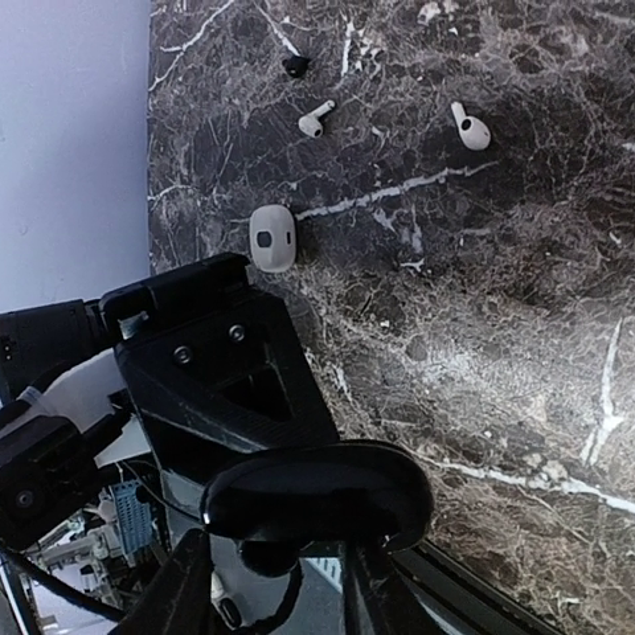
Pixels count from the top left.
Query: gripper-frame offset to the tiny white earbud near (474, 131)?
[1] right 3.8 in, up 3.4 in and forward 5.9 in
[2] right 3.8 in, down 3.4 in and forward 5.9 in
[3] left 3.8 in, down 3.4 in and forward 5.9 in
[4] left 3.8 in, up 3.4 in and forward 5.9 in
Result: [1] right 3.8 in, up 3.4 in and forward 5.9 in
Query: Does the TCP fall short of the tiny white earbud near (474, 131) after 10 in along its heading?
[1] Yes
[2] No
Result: [2] No
